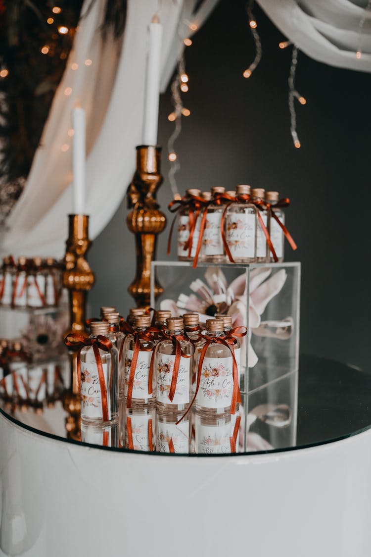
The brass candlestick holder seen at (145, 220) is how far from the white label on bottle seen at (92, 390), in cm?
=> 34.6 centimeters
am i right that the rust colored ribbon seen at (235, 372) is further from camera than pixel (212, 238)
=> no
dist the glass bottle seen at (93, 380) to the rust colored ribbon seen at (235, 372), in cm?
=> Around 14.7 centimeters, point to point.
How far apart, point to point, are the white taper candle seen at (152, 83) and pixel (154, 52), in cm?
=> 4.2 centimeters
Figure out whether the white label on bottle seen at (92, 390) or the brass candlestick holder seen at (145, 220) is nearer the camera.
=> Going with the white label on bottle.
Relative to the camera, is the glass bottle seen at (93, 380) farther off than the white taper candle seen at (152, 83)?
=> no
Please report the distance between the lens and pixel (81, 278). Report lengths in cm.
=> That's 122.6 centimeters.
